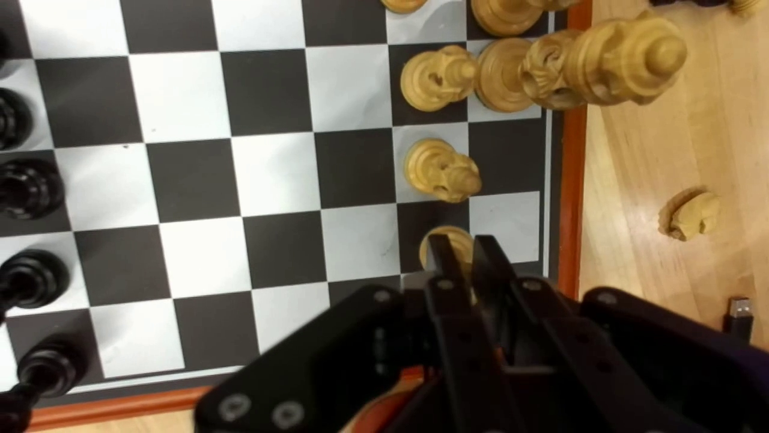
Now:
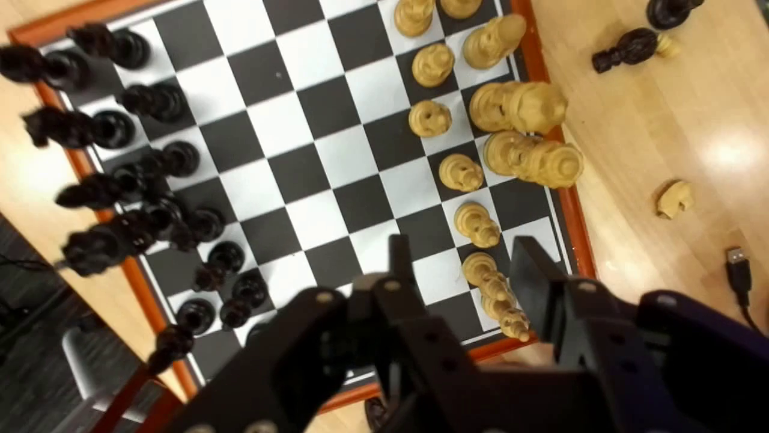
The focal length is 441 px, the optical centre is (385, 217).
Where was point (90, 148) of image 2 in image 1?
out of view
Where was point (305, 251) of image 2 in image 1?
[149, 146]
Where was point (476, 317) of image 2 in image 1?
hidden
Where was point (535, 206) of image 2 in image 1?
[525, 171]
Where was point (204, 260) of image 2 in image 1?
out of view
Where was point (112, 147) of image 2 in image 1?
out of view
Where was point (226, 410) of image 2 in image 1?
on the gripper
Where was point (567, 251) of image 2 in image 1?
[550, 249]
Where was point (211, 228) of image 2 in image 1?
out of view
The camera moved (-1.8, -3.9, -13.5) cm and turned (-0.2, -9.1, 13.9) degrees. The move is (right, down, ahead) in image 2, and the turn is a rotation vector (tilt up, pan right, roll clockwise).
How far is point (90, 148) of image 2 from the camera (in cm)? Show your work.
Match in image 1: out of view, so can't triangulate
Depth by eye ~ 34.4 cm
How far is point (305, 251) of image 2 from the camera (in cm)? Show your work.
Match in image 1: (149, 146)
Lens distortion: small
With the camera's turn undone = (149, 146) rotated by (0.2, 9.1, -13.9) degrees = (223, 196)
Parallax in x = 223 - 305 = -82 px
Pixels from centre = 223 - 385 = -162 px
Depth = (focal length * move right - pixels from centre * move ahead) / parallax = (441 * (-1.8) - (-162) * (-13.5)) / (-82) = (-793.8 - 2187) / (-82) = -2980.8 / (-82) = 36.4 cm
